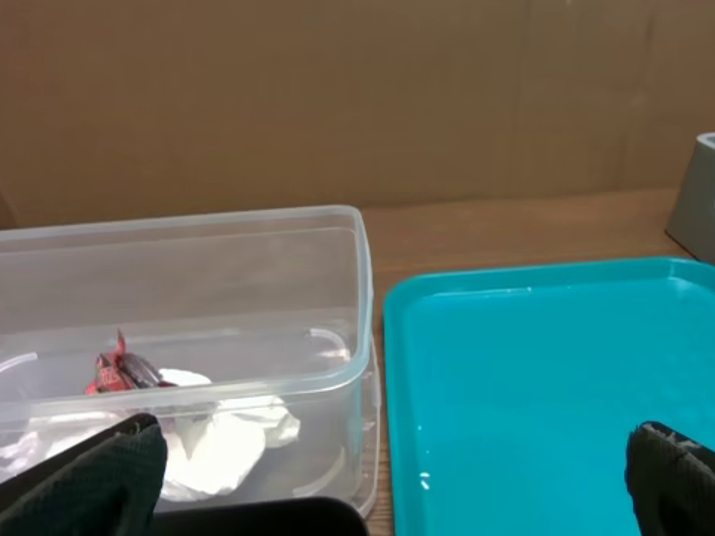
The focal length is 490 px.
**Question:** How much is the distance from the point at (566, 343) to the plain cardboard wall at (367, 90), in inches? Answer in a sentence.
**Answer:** The distance of the point at (566, 343) from the plain cardboard wall at (367, 90) is about 14.4 in.

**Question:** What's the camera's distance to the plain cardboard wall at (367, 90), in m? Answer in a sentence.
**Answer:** From the lens, the plain cardboard wall at (367, 90) is about 0.561 m away.

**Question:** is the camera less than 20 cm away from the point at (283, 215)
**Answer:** No.

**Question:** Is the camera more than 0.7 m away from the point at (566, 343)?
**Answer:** No.

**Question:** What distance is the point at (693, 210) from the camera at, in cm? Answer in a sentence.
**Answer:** Seen from the camera, the point at (693, 210) lies at a depth of 45.5 cm.

